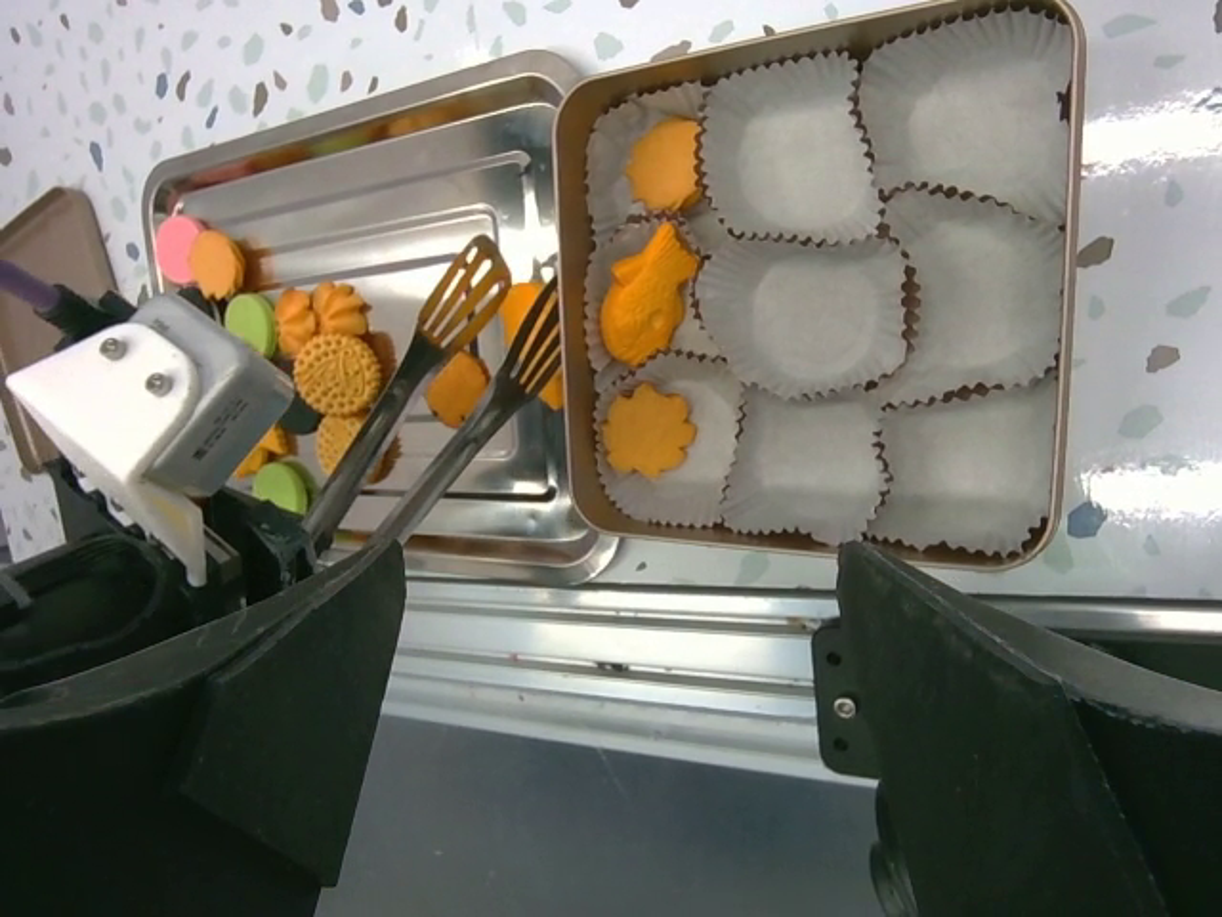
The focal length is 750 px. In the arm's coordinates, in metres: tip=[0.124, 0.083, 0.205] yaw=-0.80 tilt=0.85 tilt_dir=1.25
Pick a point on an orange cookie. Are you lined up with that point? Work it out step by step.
Orange cookie: pixel (337, 377)
Spot straight below the gripper: (838, 451)
Offset right in the picture ≈ -0.278 m
Offset up in the picture ≈ 0.030 m
Picture right, in the arm's axes = (cos(yaw), sin(yaw)) = (cos(-0.80), sin(-0.80)) = (0.697, -0.717)
Picture up, in the arm's axes = (-sin(yaw), cos(yaw)) = (0.717, 0.697)
Move = offset right · picture right + offset up · picture up = -0.278 · (0.697, -0.717) + 0.030 · (0.717, 0.697) = (-0.172, 0.220) m
New position = tip + move = (0.124, 0.083) + (-0.172, 0.220) = (-0.048, 0.303) m
Length of the move = √((-0.172)² + 0.220²) = 0.279 m
Lined up (within 0.02 m)? 0.279 ≥ 0.02, so no
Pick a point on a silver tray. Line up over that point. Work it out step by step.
Silver tray: pixel (367, 191)
Spot straight below the gripper: (838, 451)
Offset right in the picture ≈ -0.266 m
Offset up in the picture ≈ 0.133 m
Picture right, in the arm's axes = (cos(yaw), sin(yaw)) = (cos(-0.80), sin(-0.80)) = (0.697, -0.717)
Picture up, in the arm's axes = (-sin(yaw), cos(yaw)) = (0.717, 0.697)
Move = offset right · picture right + offset up · picture up = -0.266 · (0.697, -0.717) + 0.133 · (0.717, 0.697) = (-0.090, 0.283) m
New position = tip + move = (0.124, 0.083) + (-0.090, 0.283) = (0.034, 0.366) m
Length of the move = √((-0.090)² + 0.283²) = 0.297 m
Lined up already (within 0.02 m)? 0.297 ≥ 0.02, so no
